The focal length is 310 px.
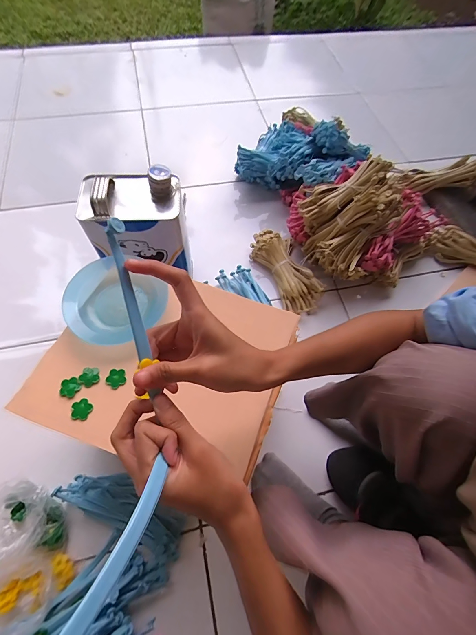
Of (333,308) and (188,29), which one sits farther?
(188,29)

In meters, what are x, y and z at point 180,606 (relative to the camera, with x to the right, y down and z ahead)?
(-0.088, 0.446, 0.473)

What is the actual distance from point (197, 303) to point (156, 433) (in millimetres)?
102

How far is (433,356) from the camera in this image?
267mm

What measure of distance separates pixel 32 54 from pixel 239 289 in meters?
1.215

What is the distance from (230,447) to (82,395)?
18.4 cm

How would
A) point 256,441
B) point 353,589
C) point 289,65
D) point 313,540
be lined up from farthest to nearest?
point 289,65 > point 256,441 > point 313,540 > point 353,589

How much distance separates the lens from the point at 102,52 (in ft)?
3.653

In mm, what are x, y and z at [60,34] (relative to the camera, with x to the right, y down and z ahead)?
(-905, -1441, 1558)

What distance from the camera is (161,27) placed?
5.431 feet

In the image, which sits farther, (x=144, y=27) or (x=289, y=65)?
(x=144, y=27)

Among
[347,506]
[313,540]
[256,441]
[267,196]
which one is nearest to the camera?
[313,540]

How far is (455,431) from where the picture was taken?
9.34 inches

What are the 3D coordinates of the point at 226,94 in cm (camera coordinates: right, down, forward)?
(-4.4, -87.3, 119.8)

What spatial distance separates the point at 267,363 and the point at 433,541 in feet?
0.633

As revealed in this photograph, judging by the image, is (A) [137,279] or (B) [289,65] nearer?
(A) [137,279]

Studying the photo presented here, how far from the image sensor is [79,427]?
0.344 meters

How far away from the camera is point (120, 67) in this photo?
1142 millimetres

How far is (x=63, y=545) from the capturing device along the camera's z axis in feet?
1.564

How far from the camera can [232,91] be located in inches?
46.16

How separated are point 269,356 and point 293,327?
14.3 cm

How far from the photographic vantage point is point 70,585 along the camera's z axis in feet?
1.462

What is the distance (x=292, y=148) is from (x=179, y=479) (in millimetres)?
747
